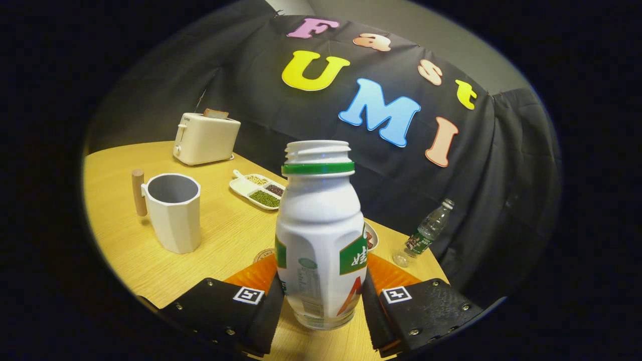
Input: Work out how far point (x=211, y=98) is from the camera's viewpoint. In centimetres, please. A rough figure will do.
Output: 72 centimetres
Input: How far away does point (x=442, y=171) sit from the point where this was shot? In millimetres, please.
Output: 701 millimetres
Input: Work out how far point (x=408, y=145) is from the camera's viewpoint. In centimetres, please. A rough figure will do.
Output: 70 centimetres
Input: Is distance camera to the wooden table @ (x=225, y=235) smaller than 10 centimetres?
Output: no
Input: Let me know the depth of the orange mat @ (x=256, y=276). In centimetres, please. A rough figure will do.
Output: 9 centimetres
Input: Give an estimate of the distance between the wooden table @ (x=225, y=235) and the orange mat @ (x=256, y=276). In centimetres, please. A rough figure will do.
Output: 19 centimetres
